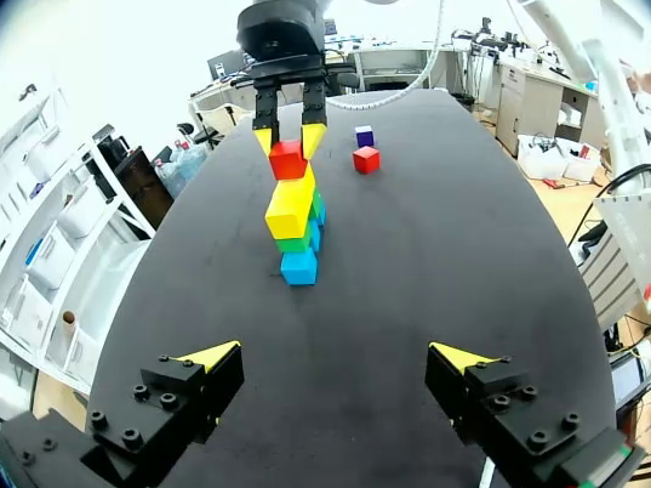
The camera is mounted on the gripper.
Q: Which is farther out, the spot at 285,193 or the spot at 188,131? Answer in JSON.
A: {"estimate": "spot at 188,131"}
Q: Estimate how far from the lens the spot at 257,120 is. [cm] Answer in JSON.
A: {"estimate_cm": 23.9}
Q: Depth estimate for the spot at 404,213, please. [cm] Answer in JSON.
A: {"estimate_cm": 32.1}
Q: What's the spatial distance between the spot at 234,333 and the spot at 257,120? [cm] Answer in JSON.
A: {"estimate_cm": 22.6}
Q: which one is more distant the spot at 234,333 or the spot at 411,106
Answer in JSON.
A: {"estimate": "spot at 411,106"}
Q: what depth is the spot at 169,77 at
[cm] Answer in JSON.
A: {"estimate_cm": 200.6}
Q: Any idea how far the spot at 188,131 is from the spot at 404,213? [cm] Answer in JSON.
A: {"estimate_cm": 232.6}
